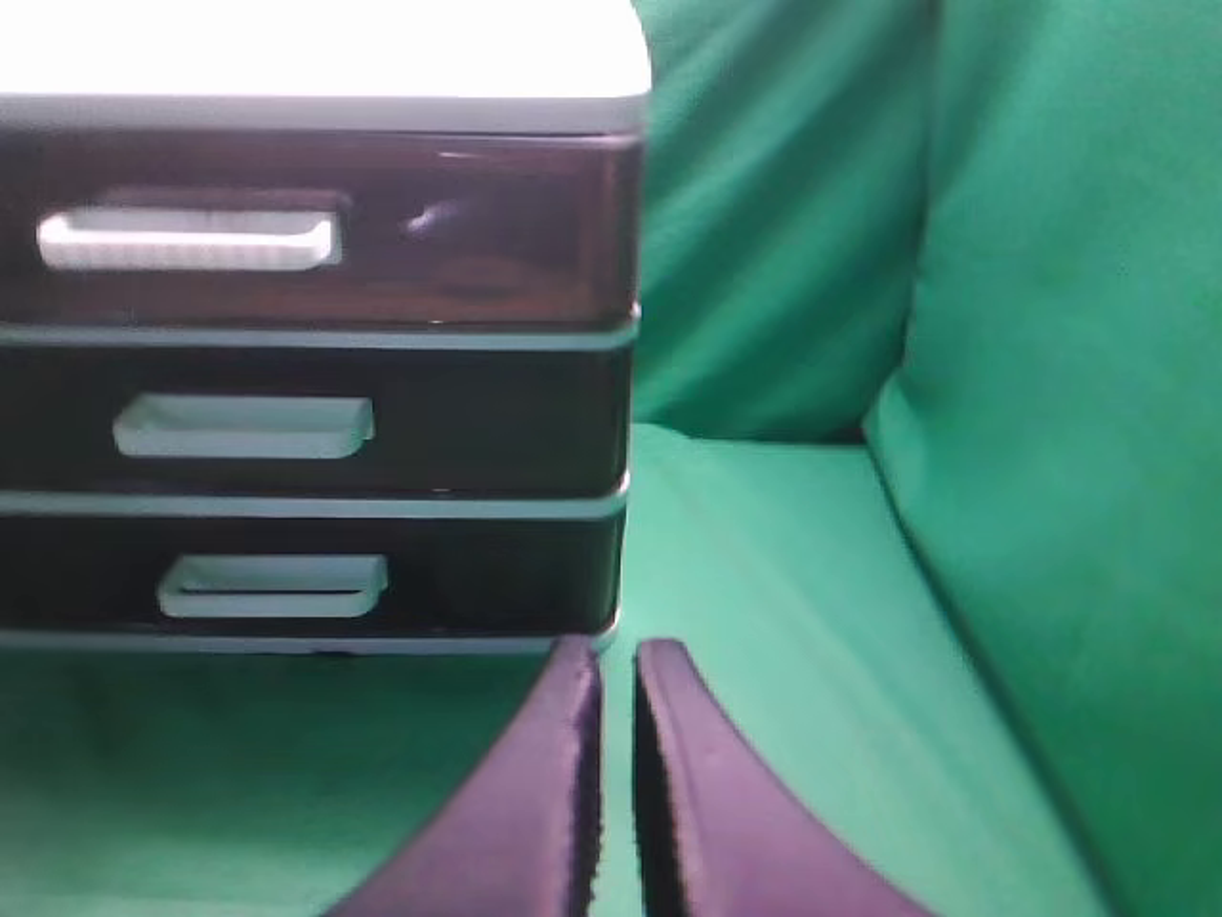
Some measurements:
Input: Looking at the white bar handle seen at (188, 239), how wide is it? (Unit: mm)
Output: 23
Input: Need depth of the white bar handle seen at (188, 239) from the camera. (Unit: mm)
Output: 351
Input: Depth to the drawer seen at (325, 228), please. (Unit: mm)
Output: 357
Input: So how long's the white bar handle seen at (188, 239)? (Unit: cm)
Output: 10.8
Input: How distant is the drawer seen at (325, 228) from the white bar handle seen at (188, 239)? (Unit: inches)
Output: 2.0
